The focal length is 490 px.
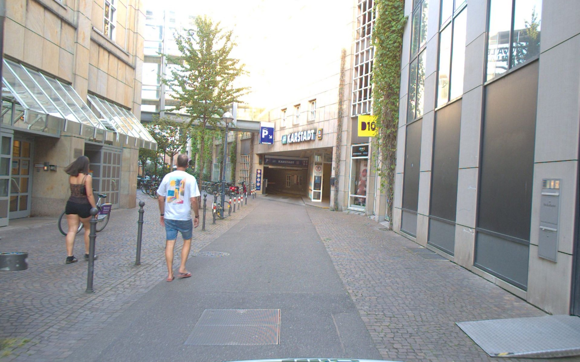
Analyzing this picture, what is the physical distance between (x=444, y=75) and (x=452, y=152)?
1.96 meters

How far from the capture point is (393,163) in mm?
16037

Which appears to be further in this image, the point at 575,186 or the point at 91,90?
the point at 91,90

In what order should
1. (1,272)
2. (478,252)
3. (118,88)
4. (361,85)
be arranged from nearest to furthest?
1. (1,272)
2. (478,252)
3. (118,88)
4. (361,85)

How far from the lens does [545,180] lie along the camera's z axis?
6.19m

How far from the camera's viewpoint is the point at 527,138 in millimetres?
6793

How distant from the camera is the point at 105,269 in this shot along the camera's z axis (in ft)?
25.9

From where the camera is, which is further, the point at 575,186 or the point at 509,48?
the point at 509,48

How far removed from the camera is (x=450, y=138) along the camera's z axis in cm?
1027

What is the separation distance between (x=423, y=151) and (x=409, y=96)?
4.31 m

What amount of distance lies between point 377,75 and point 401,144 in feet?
8.53

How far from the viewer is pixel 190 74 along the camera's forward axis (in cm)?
2299

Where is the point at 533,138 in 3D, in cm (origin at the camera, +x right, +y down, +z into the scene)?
(324, -52, 663)

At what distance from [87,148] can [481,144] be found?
14268mm

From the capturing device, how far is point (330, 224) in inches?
668

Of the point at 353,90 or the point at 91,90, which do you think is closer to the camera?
the point at 91,90

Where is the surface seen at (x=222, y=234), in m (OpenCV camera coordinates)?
(-2.06, 1.54, 13.89)

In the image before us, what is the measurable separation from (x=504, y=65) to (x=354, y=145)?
17.0 meters

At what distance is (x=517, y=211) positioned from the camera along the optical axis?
7.06 meters

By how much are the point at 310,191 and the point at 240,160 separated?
10768 mm

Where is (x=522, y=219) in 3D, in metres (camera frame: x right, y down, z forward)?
(3.21, 0.56, 6.88)

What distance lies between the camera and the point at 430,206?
11395 mm

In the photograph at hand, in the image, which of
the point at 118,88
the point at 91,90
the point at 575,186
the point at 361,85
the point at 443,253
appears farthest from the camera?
the point at 361,85
